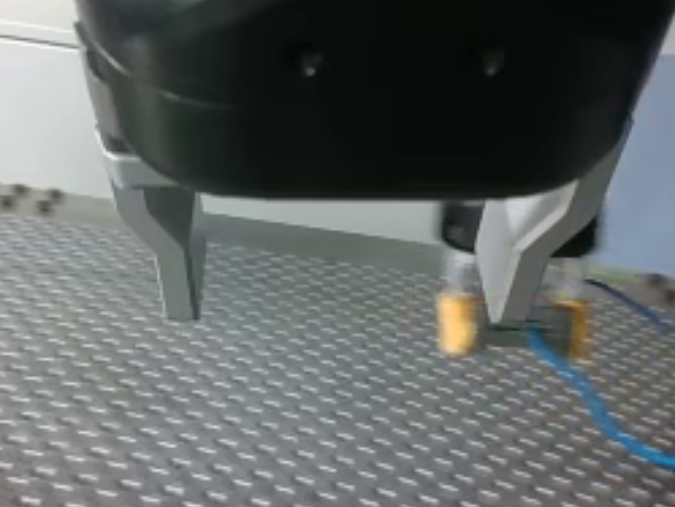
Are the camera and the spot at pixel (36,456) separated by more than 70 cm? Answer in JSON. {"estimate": false}
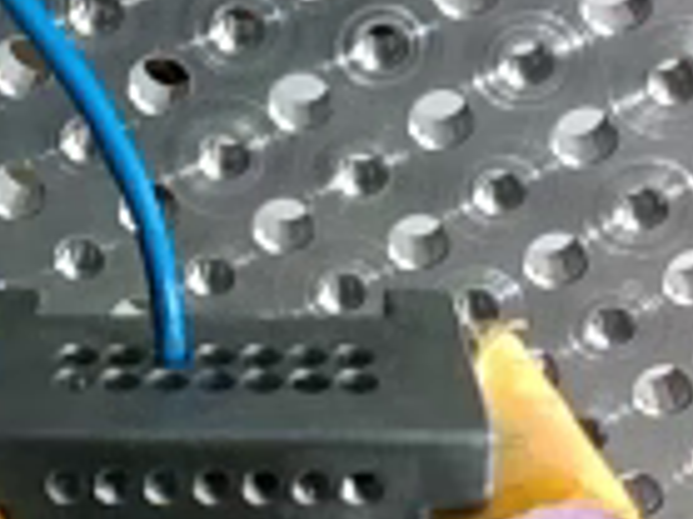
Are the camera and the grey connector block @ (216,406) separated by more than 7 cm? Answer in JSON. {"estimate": true}
